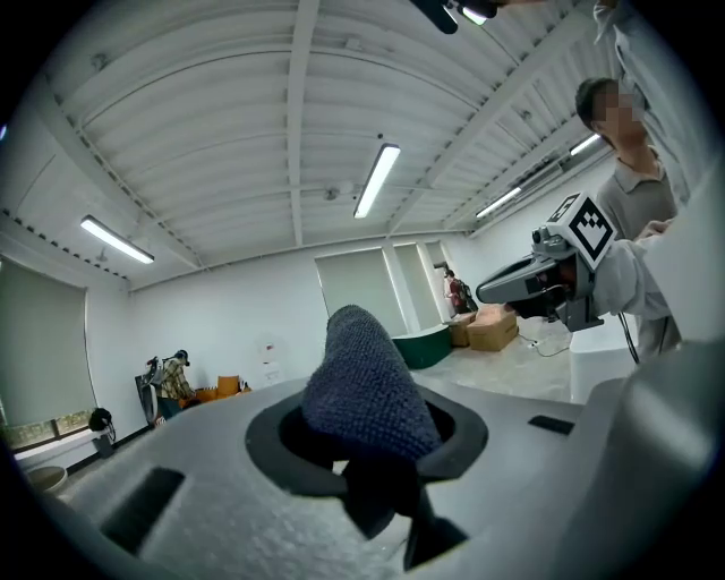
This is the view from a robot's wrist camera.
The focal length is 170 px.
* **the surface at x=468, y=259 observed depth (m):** 4.48
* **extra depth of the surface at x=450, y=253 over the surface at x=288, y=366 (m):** 1.72
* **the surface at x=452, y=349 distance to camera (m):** 3.12
